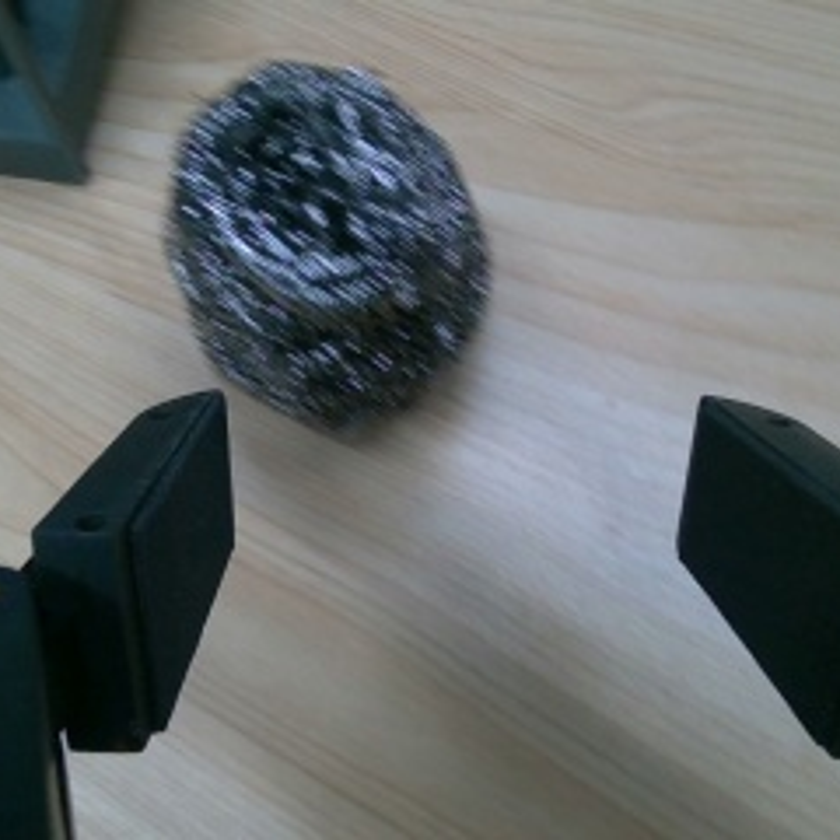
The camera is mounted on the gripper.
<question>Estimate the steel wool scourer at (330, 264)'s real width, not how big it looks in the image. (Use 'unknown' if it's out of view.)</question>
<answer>approximately 6.2 cm</answer>
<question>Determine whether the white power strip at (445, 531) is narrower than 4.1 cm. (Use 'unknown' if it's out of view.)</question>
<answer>unknown</answer>
